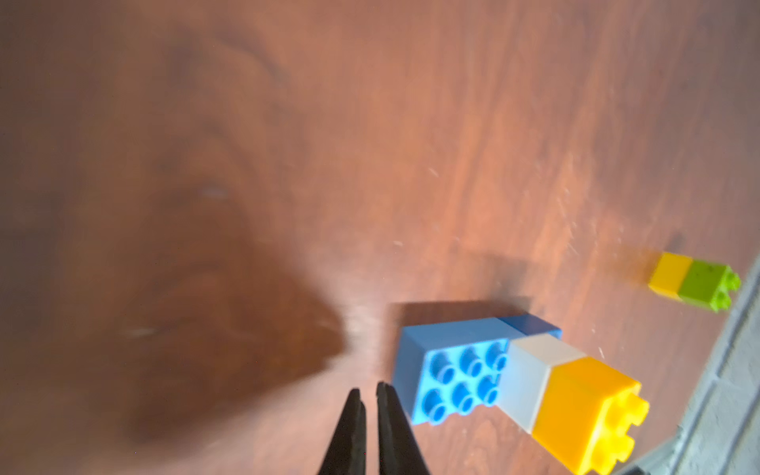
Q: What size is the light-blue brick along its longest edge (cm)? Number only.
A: 5.0
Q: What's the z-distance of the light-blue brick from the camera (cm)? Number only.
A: 10.6
